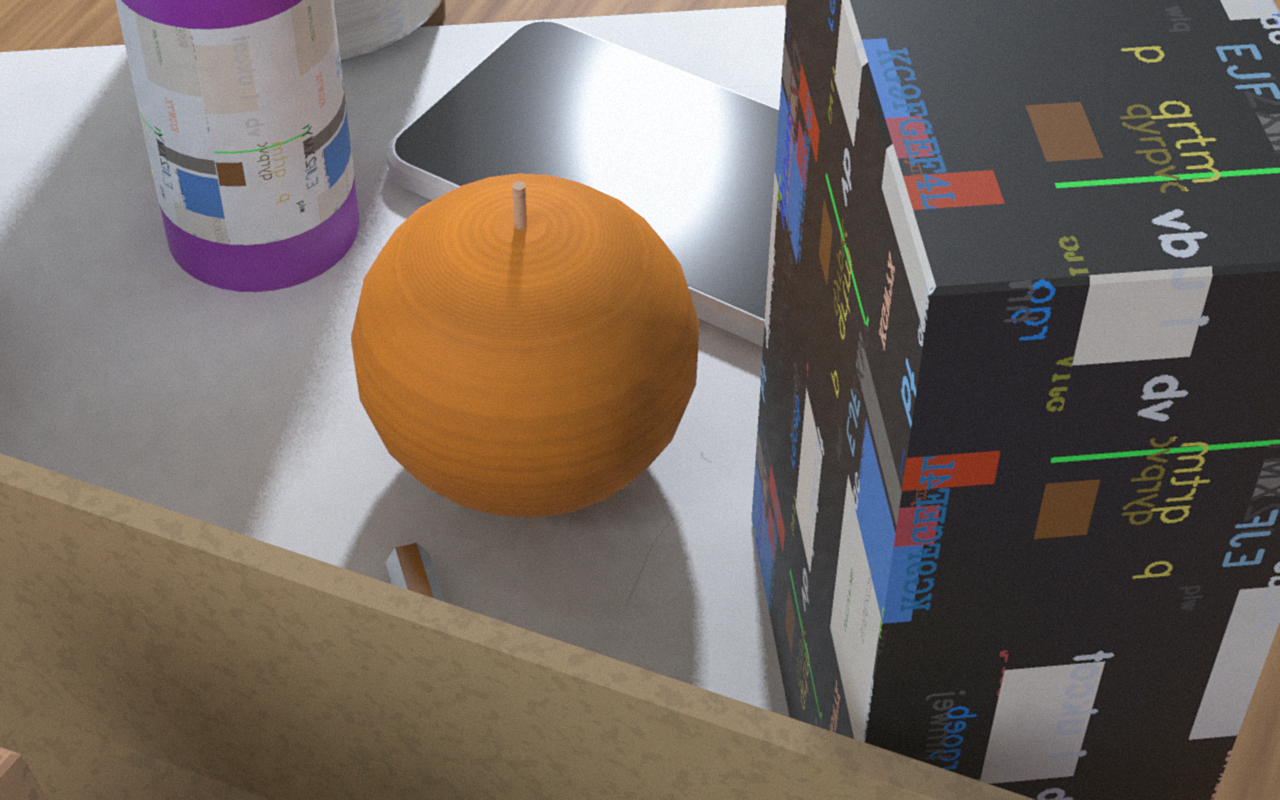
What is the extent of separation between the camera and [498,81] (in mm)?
530

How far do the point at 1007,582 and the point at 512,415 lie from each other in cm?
12.8

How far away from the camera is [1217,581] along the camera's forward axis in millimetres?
303

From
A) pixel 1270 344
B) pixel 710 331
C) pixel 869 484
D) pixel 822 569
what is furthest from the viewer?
pixel 710 331

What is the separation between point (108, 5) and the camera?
1.867ft

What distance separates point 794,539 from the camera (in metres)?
0.38

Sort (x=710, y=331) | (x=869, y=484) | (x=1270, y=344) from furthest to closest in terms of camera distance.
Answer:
(x=710, y=331) > (x=869, y=484) > (x=1270, y=344)

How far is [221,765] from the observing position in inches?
15.23

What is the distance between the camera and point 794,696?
1.299 feet

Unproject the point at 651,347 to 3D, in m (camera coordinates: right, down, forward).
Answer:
(0.002, -0.010, 0.406)

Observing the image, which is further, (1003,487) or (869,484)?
(869,484)

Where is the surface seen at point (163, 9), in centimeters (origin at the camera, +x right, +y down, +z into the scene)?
(-9.8, -8.1, 43.2)

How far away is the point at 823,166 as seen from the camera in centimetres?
32.1

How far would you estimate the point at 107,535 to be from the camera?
1.135 ft

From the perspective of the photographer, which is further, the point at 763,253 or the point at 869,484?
the point at 763,253

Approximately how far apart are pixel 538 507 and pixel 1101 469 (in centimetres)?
15.8

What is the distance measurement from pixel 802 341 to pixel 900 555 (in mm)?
72

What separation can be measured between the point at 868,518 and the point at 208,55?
202 millimetres

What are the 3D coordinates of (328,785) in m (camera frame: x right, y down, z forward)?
(-0.056, 0.069, 0.376)

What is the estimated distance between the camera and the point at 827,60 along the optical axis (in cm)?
31.1

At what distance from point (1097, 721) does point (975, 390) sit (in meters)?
0.08

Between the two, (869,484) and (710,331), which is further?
(710,331)

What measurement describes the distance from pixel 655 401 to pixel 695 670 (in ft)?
0.18
